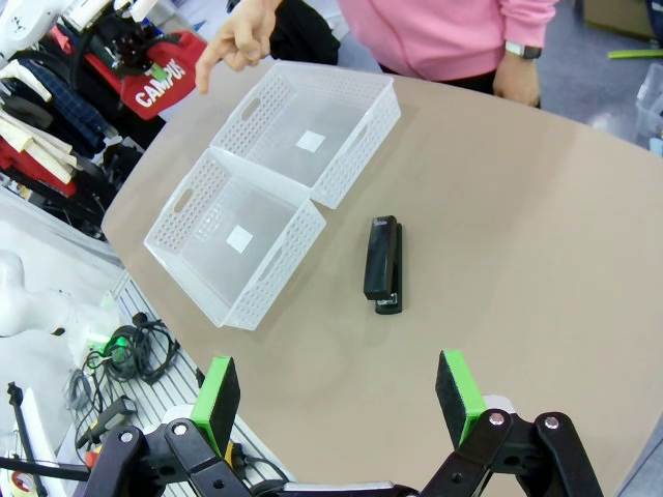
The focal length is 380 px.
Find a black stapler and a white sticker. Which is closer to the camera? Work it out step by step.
Black stapler: at (383, 280), depth ≈ 41.1 cm
White sticker: at (312, 140), depth ≈ 63.2 cm
Depths: 41.1 < 63.2
Closer to the camera: black stapler
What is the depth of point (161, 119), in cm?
180.2
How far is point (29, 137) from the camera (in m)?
1.282
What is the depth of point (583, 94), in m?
1.349
